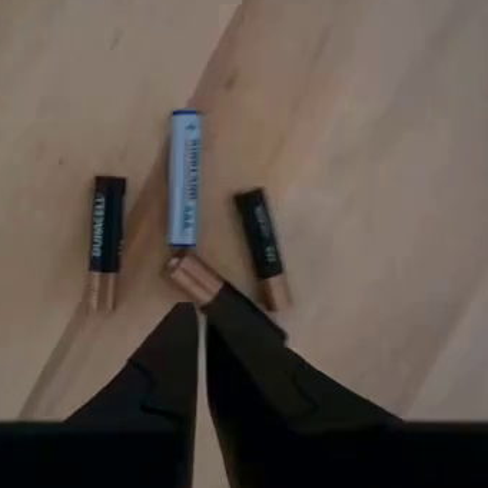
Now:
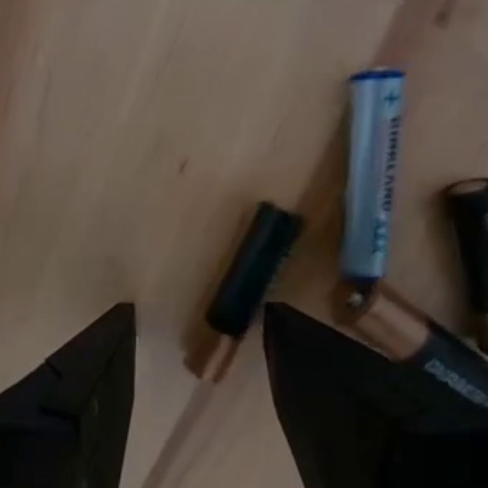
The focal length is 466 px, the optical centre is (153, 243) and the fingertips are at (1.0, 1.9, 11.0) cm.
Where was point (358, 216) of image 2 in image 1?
[174, 203]
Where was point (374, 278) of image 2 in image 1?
[186, 245]
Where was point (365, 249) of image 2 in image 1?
[180, 226]
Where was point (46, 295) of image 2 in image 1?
out of view
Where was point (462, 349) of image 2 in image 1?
[252, 307]
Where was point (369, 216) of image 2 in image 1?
[181, 203]
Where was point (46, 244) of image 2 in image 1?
out of view
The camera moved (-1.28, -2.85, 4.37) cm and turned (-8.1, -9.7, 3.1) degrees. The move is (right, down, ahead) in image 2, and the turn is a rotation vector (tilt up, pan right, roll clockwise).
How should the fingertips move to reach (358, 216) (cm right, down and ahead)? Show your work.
In image 1: (174, 203)
Lens distortion: small
Without the rotation = (174, 203) rotated by (8.1, 9.7, -3.1) degrees = (252, 130)
Disparity in x = 252 - 358 = -106 px
Pixels from centre = 252 - 153 = 99 px
Depth = (focal length × move right - pixels from centre × move ahead) / disparity = (466 × (-1.28) - 99 × 4.37) / (-106) = (-596.48 - 432.63) / (-106) = -1029.11 / (-106) = 9.7 cm
Right of the camera = (x - centre x) × depth / focal length = (358 - 153) × 9.7 / 466 = 4.3 cm
Down from the camera = (y - centre y) × depth / focal length = (216 - 243) × 9.7 / 466 = -0.6 cm
From the fingertips = (right, down, depth) - fingertips = (4.3, -0.6, 9.7) - (1.0, 1.9, 11.0) = (3.3, -2.5, -1.3) cm
Would closing now pinch that exact spot? no
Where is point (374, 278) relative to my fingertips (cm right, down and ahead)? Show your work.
In image 1: (186, 245)
Lens distortion: small
Without the rotation = (186, 245) rotated by (8.1, 9.7, -3.1) degrees = (266, 174)
Disparity in x = 266 - 374 = -108 px
Pixels from centre = 266 - 153 = 113 px
Depth = (focal length × move right - pixels from centre × move ahead) / disparity = (466 × (-1.28) - 113 × 4.37) / (-108) = (-596.48 - 493.81) / (-108) = -1090.29 / (-108) = 10.1 cm
Right of the camera = (x - centre x) × depth / focal length = (374 - 153) × 10.1 / 466 = 4.8 cm
Down from the camera = (y - centre y) × depth / focal length = (278 - 243) × 10.1 / 466 = 0.8 cm
From the fingertips = (right, down, depth) - fingertips = (4.8, 0.8, 10.1) - (1.0, 1.9, 11.0) = (3.8, -1.1, -0.9) cm
Would closing now pinch that exact spot? maybe
